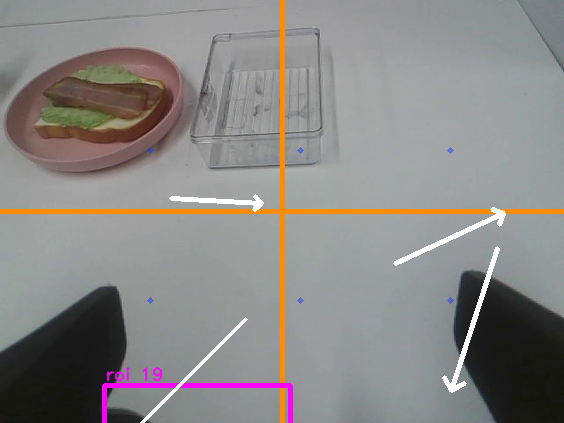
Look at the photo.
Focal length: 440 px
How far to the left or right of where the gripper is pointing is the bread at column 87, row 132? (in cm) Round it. Maybe 21 cm to the left.
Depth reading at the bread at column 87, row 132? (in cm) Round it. 49 cm or so.
